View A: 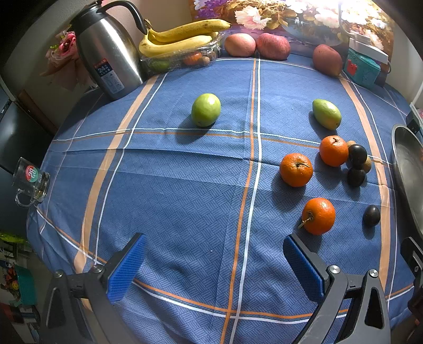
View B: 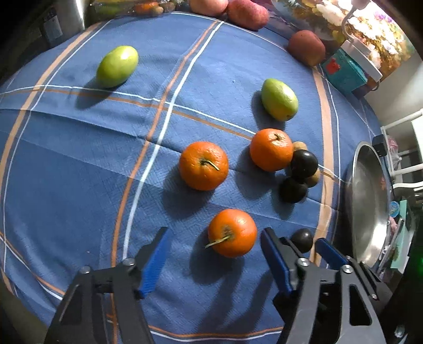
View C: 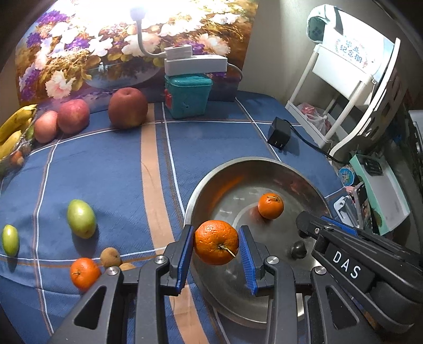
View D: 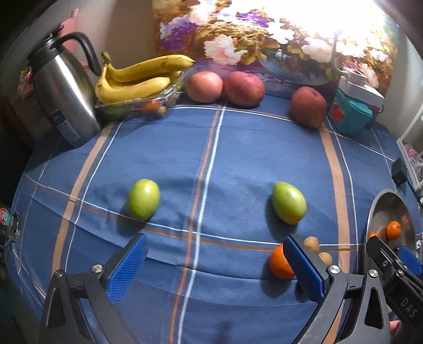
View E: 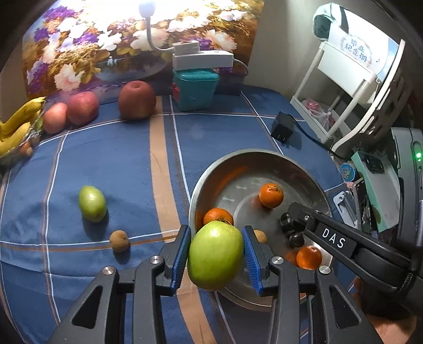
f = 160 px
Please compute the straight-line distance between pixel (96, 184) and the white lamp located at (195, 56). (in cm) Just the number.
27.1
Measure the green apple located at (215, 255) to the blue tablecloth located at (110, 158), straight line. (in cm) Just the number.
22.4
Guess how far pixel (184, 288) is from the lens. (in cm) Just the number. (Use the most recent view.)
16.0
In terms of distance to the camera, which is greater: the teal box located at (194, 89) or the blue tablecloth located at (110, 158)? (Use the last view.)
teal box
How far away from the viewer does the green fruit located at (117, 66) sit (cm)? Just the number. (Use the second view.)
9.8
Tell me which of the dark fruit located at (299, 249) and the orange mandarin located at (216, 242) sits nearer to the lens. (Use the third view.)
orange mandarin
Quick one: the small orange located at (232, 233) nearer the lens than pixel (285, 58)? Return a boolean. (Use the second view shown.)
True
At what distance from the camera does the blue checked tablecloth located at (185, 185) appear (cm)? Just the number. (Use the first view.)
18.7
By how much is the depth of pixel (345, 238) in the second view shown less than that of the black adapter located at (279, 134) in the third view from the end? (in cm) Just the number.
11.6
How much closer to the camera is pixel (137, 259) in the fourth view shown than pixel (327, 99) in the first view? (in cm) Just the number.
11.5
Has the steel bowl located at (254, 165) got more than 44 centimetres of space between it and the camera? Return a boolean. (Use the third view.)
False
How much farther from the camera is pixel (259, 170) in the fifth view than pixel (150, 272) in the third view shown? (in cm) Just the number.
19.3
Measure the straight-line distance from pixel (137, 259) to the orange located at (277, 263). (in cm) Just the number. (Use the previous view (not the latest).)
12.9
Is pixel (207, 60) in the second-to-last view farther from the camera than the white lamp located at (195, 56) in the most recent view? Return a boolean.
True
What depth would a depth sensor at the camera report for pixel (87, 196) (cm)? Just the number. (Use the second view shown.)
10.6
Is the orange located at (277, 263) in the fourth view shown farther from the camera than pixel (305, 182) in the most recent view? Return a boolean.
False
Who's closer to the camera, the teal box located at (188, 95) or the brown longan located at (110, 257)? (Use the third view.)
brown longan
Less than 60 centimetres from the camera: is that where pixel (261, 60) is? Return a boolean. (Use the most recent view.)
True
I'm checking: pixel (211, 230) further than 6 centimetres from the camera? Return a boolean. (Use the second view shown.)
True
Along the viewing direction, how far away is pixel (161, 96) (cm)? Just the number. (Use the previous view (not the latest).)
22.8
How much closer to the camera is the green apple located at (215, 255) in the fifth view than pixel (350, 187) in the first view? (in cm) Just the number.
6.0
